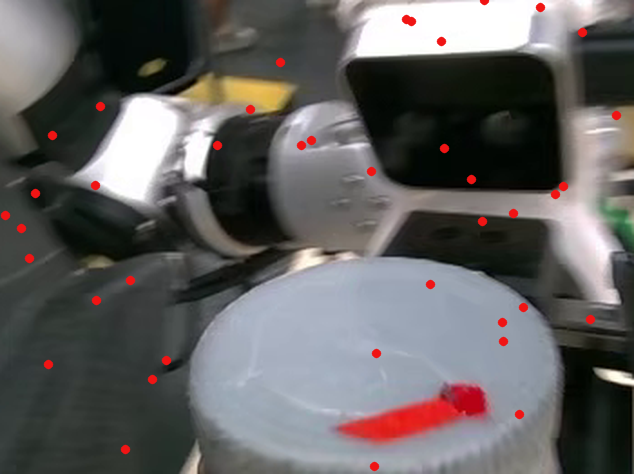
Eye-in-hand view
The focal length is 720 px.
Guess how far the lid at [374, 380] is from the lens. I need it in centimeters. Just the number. 8.2
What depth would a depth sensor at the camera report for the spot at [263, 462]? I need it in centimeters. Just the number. 7.4
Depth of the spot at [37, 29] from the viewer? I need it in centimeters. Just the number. 27.3
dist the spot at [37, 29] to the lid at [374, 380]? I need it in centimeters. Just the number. 24.1
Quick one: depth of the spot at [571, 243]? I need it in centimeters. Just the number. 14.6
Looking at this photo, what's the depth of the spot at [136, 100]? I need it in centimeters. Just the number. 31.4
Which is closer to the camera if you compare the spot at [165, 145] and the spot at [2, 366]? spot at [2, 366]
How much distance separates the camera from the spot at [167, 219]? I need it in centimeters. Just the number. 30.3
